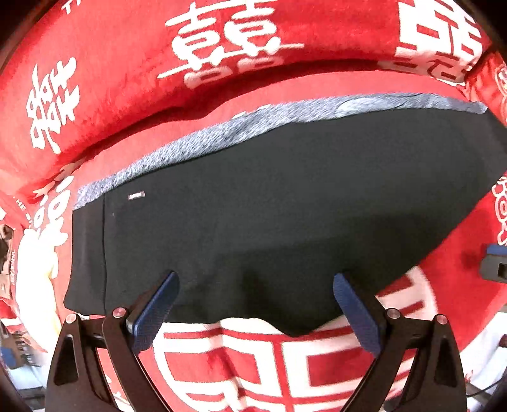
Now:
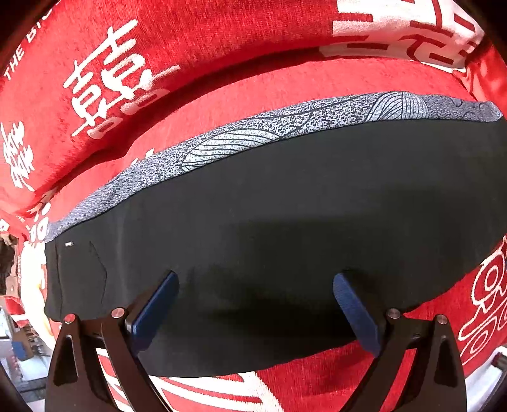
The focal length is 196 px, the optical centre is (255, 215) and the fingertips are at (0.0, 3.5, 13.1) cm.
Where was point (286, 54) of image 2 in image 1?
[363, 62]
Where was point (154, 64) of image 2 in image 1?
[284, 36]
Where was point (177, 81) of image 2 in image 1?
[295, 57]
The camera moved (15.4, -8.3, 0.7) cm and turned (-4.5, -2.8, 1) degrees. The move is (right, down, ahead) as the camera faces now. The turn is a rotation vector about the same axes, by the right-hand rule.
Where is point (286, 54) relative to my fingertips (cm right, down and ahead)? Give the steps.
Same point in image 1: (363, 62)
Lens distortion: too large to triangulate
Depth by eye: about 18.1 cm
Right of the camera: about 4.0 cm
Down from the camera: about -20.1 cm
From the fingertips = (right, down, depth) - fingertips = (4.0, -20.1, 18.1) - (0.0, 3.5, 13.1) = (4.0, -23.6, 5.0) cm
Between the fingers? no
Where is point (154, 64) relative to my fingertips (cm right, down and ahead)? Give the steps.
Same point in image 1: (284, 36)
Lens distortion: too large to triangulate
Depth by eye: about 14.6 cm
Right of the camera: about -11.1 cm
Down from the camera: about -16.7 cm
From the fingertips = (right, down, depth) - fingertips = (-11.1, -16.7, 14.6) - (0.0, 3.5, 13.1) = (-11.1, -20.2, 1.5) cm
Between the fingers? no
